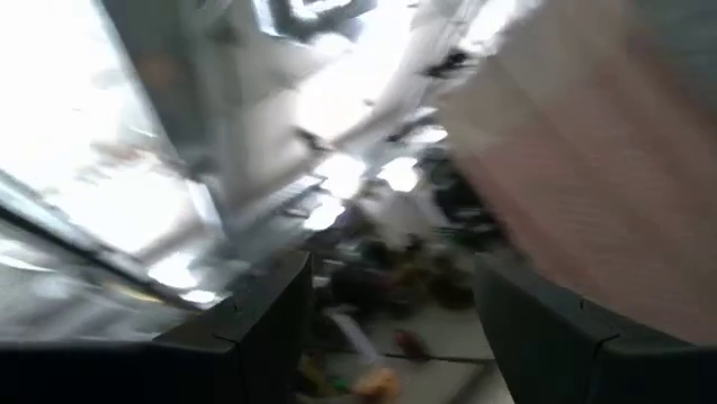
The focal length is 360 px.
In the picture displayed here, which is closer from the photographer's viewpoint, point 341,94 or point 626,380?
point 626,380

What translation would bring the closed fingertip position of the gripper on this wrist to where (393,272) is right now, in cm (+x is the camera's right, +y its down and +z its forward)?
(49.2, 104.1, 567.0)

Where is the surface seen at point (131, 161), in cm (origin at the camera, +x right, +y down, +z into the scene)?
(-175.2, -33.2, 277.0)

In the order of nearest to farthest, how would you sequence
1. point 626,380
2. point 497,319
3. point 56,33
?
1. point 626,380
2. point 497,319
3. point 56,33

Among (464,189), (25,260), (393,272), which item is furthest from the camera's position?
(393,272)

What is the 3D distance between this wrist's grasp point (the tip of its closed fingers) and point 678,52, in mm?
1734

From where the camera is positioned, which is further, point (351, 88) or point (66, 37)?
point (351, 88)

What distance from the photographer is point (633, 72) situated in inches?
54.60

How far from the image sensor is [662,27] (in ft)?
4.280

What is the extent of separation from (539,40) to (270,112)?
2491 millimetres

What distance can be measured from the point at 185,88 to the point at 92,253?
3.840 feet

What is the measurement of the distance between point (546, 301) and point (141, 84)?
8.679 ft

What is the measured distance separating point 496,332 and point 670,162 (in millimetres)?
1788

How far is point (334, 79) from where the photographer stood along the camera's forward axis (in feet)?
11.989

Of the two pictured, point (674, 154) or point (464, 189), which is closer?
point (674, 154)

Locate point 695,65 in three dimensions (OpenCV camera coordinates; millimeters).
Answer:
(1181, -492, 1292)

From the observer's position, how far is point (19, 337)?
364.0 centimetres

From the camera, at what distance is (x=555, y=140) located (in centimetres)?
161.2

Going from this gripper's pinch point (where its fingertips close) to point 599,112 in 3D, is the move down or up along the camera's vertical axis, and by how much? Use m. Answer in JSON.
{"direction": "up", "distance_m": 0.395}

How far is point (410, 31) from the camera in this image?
3711 mm

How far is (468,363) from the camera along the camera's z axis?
135.73 inches

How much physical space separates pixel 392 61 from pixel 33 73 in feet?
9.927

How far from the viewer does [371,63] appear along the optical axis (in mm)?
3817

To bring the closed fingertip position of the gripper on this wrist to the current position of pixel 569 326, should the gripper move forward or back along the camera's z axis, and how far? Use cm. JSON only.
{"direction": "back", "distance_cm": 4.4}

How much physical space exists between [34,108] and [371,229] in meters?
4.315

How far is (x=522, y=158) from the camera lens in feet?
5.627

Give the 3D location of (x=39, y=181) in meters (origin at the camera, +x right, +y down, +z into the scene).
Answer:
(-2.180, -0.159, 2.457)
